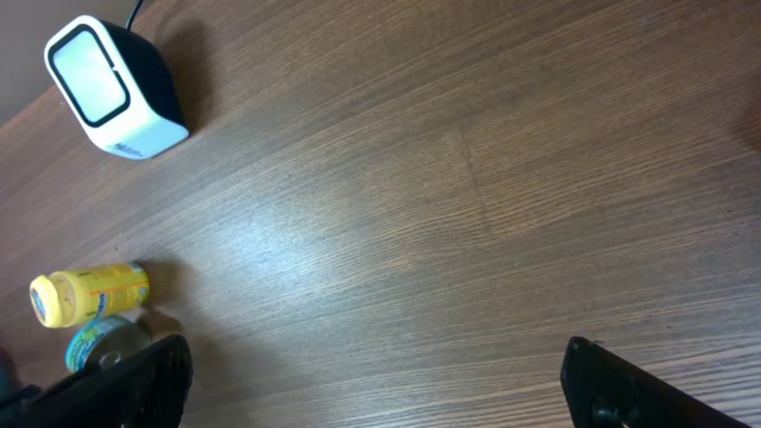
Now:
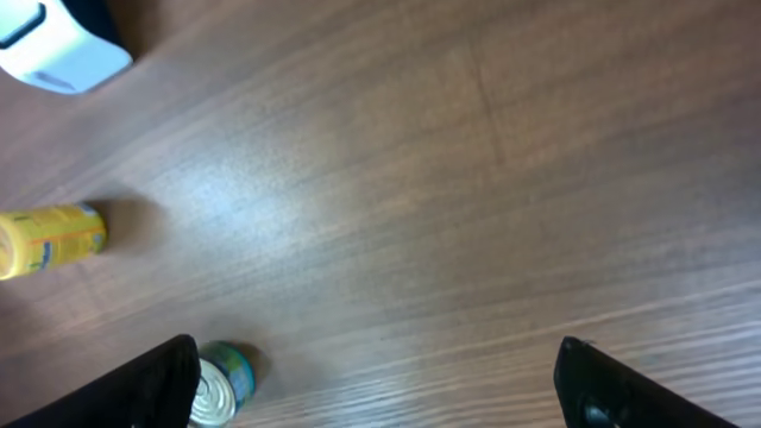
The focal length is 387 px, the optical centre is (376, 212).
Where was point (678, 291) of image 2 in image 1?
[655, 357]
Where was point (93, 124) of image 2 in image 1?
[153, 183]
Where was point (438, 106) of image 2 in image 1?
[434, 179]
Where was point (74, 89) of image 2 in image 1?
[141, 156]
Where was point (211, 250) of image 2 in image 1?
[237, 295]
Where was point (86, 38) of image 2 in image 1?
[155, 120]
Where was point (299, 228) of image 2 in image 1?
[313, 280]
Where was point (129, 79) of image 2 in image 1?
[184, 148]
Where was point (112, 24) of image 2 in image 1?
[178, 107]
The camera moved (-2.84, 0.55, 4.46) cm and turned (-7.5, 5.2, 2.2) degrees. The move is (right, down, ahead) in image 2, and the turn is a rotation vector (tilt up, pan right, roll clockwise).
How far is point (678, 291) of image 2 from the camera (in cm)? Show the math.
Same point in image 1: (655, 357)
Lens distortion: small
Without the rotation = (655, 357) rotated by (7.5, -5.2, -2.2) degrees = (600, 286)
Disparity in x = 600 - 678 = -78 px
Pixels from centre = 600 - 376 = 224 px
Depth = (focal length * move right - pixels from centre * move ahead) / disparity = (387 * (-2.84) - 224 * 4.46) / (-78) = (-1099.08 - 999.04) / (-78) = -2098.12 / (-78) = 26.9 cm
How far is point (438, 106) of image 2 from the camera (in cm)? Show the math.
Same point in image 1: (434, 179)
Lens distortion: small
Without the rotation = (434, 179) rotated by (7.5, -5.2, -2.2) degrees = (397, 126)
Disparity in x = 397 - 438 = -41 px
Pixels from centre = 397 - 376 = 21 px
Depth = (focal length * move right - pixels from centre * move ahead) / disparity = (387 * (-2.84) - 21 * 4.46) / (-41) = (-1099.08 - 93.66) / (-41) = -1192.74 / (-41) = 29.1 cm
